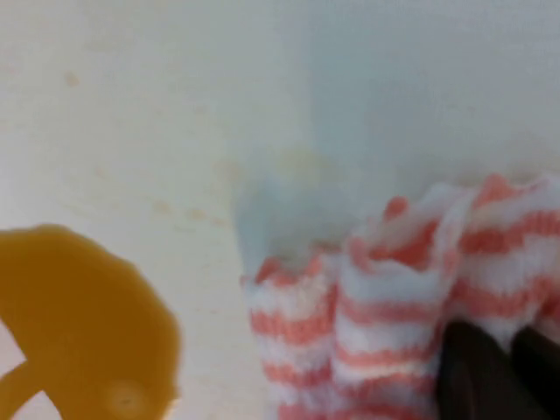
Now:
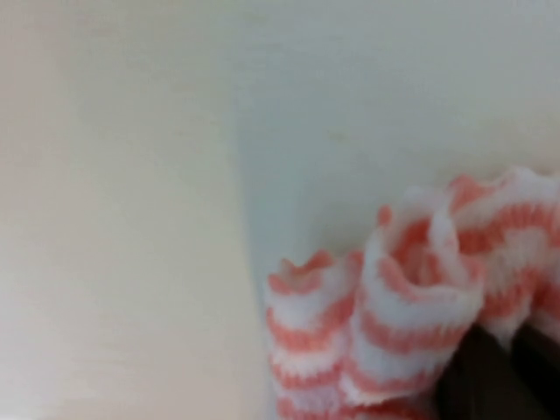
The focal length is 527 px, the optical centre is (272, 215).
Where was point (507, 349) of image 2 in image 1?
on the gripper
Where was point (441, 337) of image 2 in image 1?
moved
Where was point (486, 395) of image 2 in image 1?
on the gripper
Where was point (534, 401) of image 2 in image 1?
on the gripper
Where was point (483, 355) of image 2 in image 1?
on the gripper
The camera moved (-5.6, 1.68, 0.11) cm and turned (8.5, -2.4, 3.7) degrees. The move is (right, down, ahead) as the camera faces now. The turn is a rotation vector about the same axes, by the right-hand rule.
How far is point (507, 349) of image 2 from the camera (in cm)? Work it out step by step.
Same point in image 1: it moves with the camera, so can't triangulate
Depth ≈ 10.4 cm
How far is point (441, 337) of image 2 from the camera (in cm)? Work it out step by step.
Same point in image 1: it moved, so can't triangulate
Depth ≈ 9.8 cm
